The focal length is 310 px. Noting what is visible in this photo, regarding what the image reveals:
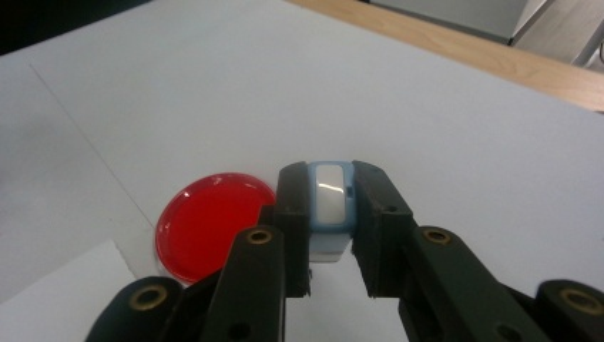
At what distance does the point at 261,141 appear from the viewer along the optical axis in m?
0.25

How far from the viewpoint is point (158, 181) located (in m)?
0.23

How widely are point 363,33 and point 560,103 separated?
0.20 meters

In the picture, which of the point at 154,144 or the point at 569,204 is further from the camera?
the point at 154,144

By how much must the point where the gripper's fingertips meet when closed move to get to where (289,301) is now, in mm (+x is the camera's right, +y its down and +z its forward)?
(-15, 64, 54)

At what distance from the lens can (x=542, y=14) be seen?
1590 millimetres

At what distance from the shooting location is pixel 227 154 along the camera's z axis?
0.24 metres

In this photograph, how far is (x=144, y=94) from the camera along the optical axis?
30.2 cm

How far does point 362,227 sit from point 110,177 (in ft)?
0.73

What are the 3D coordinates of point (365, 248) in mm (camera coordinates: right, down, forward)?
(17, 21, 82)

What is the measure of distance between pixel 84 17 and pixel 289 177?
57.0cm

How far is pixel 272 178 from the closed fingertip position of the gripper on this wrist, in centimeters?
11.4

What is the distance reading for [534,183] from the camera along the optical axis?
0.673ft

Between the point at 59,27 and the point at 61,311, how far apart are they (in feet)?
1.63

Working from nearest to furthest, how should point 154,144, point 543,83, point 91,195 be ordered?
1. point 91,195
2. point 154,144
3. point 543,83

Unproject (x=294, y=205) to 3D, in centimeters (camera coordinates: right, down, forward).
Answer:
(-0.2, 0.9, 7.9)

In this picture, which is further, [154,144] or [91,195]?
[154,144]

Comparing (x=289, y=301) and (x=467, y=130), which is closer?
(x=289, y=301)

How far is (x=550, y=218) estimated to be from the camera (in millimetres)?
188

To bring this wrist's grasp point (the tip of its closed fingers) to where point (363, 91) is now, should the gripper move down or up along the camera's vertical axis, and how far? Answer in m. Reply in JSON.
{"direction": "up", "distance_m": 0.078}

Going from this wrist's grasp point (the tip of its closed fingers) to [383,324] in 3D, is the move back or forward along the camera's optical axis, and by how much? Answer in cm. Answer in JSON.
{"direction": "forward", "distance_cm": 4.4}

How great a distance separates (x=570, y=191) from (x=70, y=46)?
0.52 metres

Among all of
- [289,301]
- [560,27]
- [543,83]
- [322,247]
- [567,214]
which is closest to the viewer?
[322,247]

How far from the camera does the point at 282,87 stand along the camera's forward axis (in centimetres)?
29.3

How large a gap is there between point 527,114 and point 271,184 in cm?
21.2

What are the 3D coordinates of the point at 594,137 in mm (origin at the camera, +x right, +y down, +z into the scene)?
(217, -24, 227)

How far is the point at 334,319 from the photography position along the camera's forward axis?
15.9 centimetres
